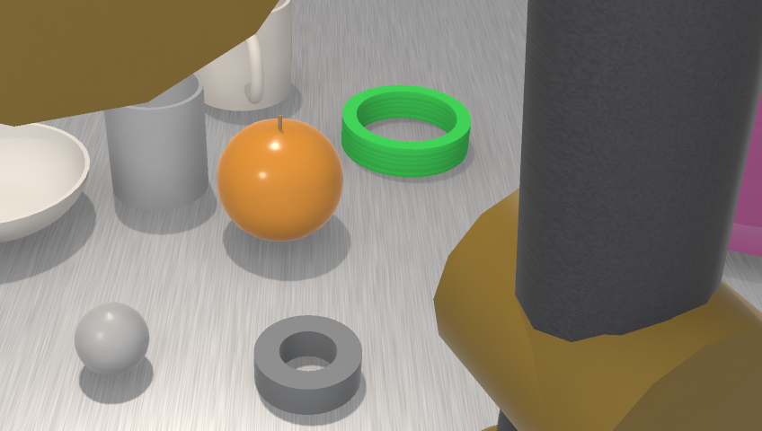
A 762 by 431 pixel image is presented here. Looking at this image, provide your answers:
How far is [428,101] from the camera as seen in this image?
0.805 meters

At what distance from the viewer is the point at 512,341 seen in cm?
37.7

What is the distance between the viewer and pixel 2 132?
71.3 cm

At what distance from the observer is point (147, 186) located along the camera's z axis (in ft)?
2.249

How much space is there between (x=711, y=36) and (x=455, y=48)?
2.156ft

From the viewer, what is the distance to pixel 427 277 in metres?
0.654

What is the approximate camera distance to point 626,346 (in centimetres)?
34.4

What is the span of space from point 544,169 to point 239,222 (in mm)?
353

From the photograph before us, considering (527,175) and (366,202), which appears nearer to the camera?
(527,175)

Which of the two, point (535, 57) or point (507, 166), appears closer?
point (535, 57)

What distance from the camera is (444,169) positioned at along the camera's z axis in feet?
2.475

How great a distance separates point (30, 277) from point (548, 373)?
38.7 centimetres

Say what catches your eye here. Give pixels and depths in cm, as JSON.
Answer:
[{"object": "ball", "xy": [111, 338], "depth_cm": 54.3}]

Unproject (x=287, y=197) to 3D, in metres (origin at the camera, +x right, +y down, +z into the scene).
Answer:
(-0.057, -0.011, 0.629)

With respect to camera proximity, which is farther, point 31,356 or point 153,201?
point 153,201

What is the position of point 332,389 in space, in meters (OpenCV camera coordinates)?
(-0.026, 0.092, 0.545)

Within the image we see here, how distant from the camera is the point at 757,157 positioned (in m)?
0.789
